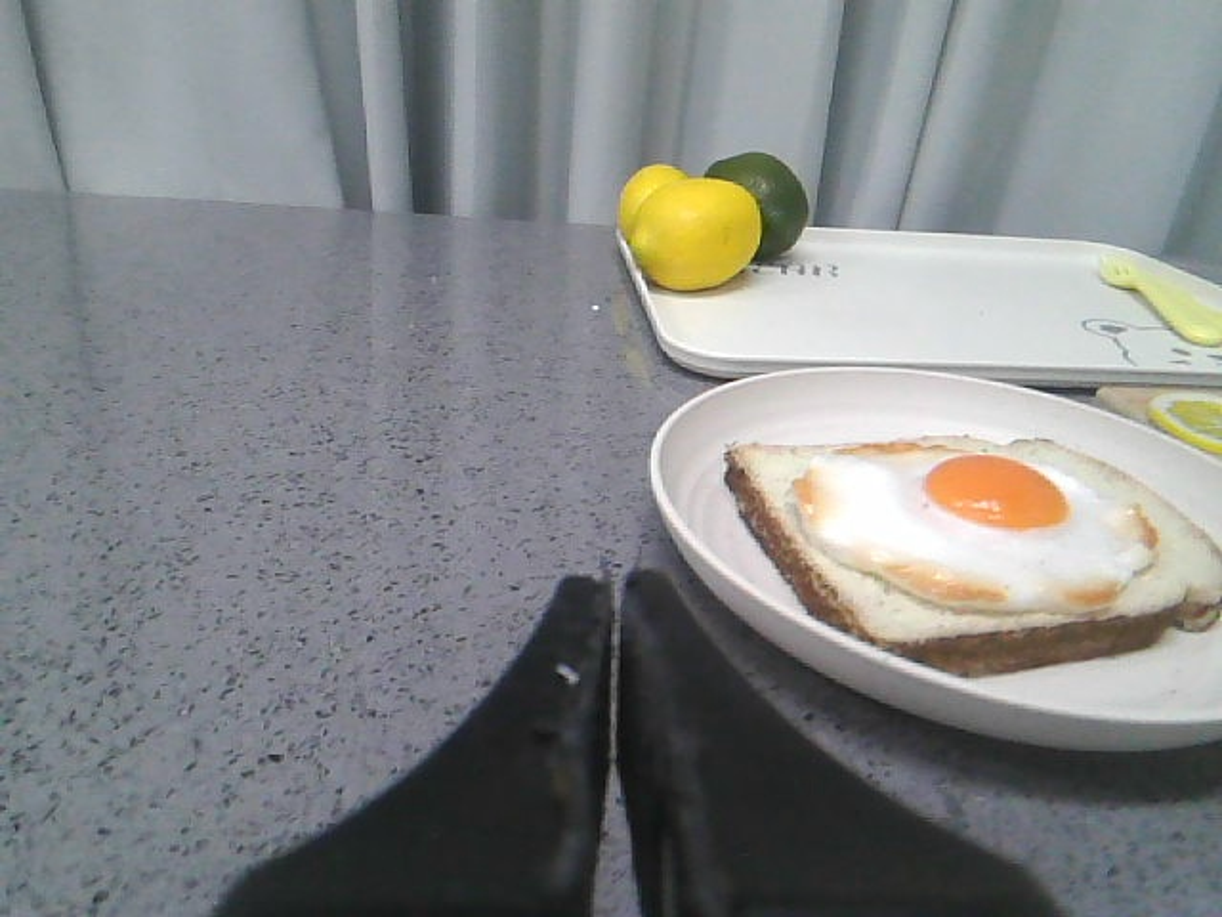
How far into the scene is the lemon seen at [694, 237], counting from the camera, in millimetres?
approx. 511 mm
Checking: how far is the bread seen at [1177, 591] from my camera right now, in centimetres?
approx. 26.0 cm
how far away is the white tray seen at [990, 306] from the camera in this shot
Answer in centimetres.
approx. 56.0 cm
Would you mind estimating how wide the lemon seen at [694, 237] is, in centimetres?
approx. 7.3 cm
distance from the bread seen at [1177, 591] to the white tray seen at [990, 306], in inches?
approx. 12.9 in
